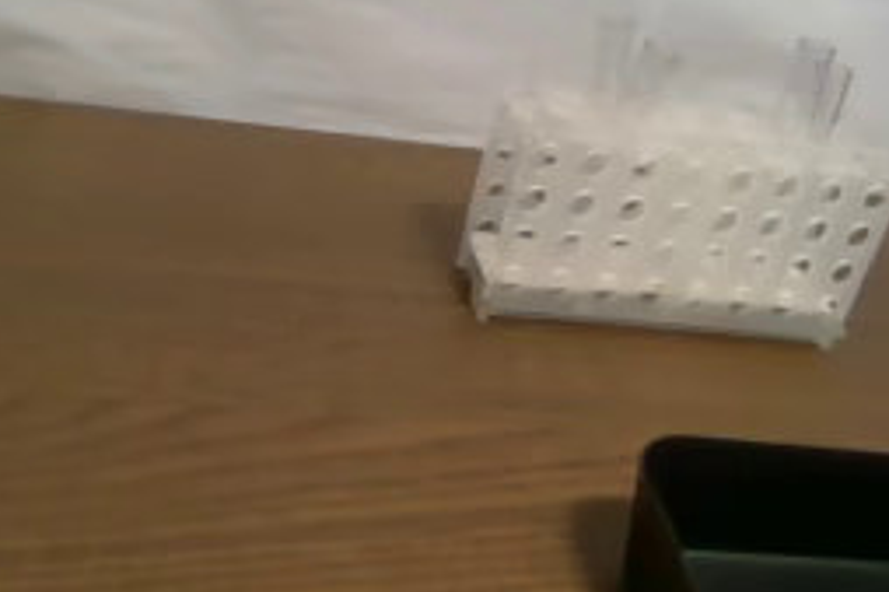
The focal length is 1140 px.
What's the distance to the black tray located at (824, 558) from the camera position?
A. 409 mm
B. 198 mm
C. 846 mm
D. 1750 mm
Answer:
A
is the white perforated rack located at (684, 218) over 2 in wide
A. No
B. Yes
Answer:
B
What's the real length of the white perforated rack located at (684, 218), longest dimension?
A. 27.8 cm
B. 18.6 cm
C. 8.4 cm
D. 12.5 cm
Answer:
B
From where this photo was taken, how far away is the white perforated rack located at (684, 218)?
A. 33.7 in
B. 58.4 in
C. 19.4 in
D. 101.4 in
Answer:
C
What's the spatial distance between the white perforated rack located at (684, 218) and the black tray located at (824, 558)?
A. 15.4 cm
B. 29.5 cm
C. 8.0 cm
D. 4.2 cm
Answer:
A
